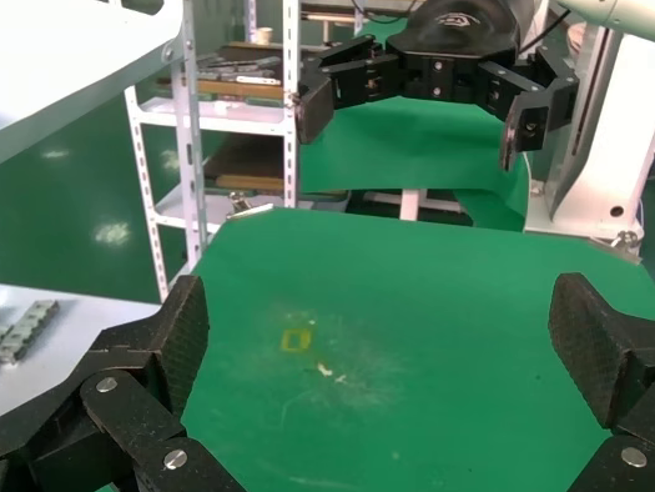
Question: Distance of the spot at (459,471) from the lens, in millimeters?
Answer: It's about 467 mm away.

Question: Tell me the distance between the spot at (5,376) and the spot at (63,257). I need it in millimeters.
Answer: They're about 1585 mm apart.

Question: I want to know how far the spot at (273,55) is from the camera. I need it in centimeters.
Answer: Maybe 177.5 cm.

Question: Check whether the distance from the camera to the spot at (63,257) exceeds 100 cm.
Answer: yes

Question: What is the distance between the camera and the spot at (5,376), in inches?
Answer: Depth: 26.7 in.

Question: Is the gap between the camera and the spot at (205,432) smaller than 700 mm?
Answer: yes

